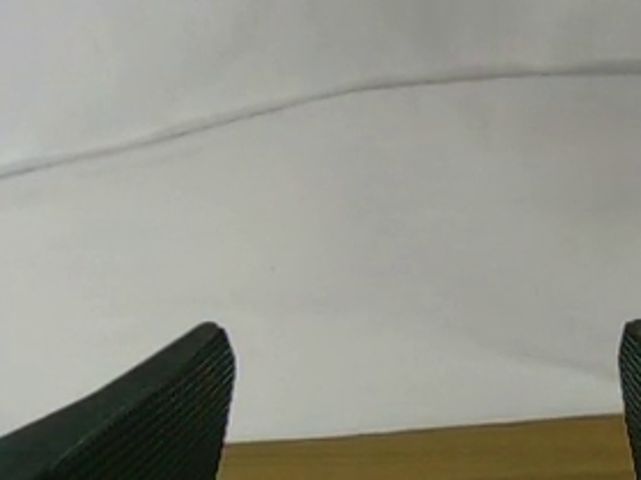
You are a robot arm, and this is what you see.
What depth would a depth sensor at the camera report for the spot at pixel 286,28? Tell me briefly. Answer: Estimated at 9.6 inches.
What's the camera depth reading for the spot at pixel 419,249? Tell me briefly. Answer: I'd estimate 10.3 inches.
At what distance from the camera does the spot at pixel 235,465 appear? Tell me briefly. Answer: I'd say 13.6 inches.
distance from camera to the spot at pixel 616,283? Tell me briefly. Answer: 9.5 inches.
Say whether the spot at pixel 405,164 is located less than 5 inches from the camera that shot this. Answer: No.
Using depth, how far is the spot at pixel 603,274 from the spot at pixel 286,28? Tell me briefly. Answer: Close to 4.3 inches.
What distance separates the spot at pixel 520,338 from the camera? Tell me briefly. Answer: About 10.4 inches.
